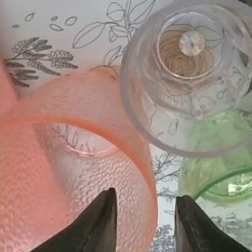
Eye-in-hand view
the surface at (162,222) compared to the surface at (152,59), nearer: The surface at (152,59)
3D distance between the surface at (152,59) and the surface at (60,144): 7.9 centimetres
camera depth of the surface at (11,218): 17.0 centimetres
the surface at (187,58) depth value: 20.9 centimetres
